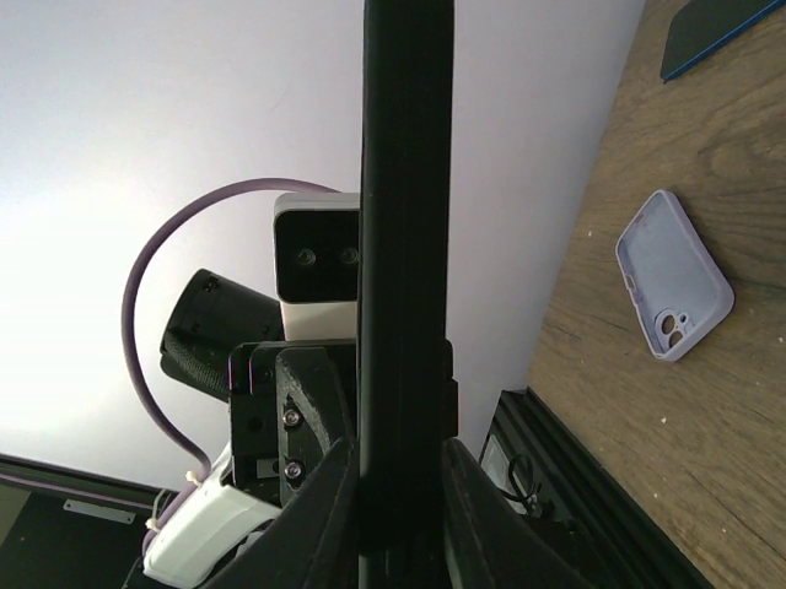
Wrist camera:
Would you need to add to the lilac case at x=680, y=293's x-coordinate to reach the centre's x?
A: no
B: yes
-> A: no
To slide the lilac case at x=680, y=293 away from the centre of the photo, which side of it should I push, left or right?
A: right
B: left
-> B: left
